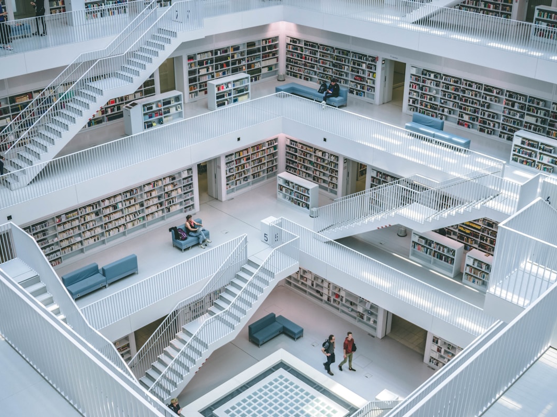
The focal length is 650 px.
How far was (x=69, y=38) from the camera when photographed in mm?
16927

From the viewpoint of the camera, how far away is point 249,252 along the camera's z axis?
1739cm

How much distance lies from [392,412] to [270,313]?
1161cm

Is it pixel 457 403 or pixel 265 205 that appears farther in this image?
pixel 265 205

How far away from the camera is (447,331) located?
1454cm

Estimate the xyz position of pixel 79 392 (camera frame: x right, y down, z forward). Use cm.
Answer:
(-224, 206, 730)

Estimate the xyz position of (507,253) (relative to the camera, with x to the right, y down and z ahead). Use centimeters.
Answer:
(338, 66, 950)

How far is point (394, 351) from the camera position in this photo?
55.9ft

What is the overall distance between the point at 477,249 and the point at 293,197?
5.74 meters

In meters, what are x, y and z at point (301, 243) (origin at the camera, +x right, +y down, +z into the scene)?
(0.62, 0.92, 17.10)

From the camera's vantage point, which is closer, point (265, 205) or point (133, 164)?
point (133, 164)

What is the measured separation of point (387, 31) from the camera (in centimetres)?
1886

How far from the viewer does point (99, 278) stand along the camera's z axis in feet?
52.0

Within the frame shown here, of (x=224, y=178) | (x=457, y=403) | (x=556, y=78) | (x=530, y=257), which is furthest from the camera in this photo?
(x=224, y=178)

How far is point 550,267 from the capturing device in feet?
30.6

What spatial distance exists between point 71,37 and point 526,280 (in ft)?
42.1

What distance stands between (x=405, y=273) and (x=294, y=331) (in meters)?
3.32

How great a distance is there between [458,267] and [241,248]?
5.74m

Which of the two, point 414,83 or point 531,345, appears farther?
point 414,83

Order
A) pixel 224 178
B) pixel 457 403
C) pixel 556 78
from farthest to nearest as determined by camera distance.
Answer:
pixel 224 178 > pixel 556 78 > pixel 457 403

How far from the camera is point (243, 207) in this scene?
66.2 feet

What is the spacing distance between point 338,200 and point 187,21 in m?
6.66

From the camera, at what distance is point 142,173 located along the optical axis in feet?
55.6
